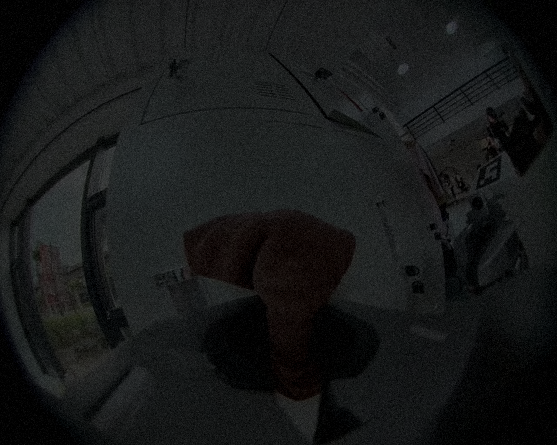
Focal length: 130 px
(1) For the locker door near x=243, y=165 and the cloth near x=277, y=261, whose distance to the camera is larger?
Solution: The locker door
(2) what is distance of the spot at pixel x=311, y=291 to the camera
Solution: 2.5 inches
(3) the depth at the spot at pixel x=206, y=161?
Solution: 4.3 inches
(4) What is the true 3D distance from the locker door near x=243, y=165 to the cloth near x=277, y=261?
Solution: 4.0 inches
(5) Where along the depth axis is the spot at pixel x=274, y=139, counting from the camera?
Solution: 5.5 inches
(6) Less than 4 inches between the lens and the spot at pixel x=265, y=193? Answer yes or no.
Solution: No
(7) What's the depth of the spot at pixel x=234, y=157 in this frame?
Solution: 4.7 inches
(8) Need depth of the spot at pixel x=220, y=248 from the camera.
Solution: 2.8 inches
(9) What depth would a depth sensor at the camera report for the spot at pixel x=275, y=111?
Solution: 6.2 inches
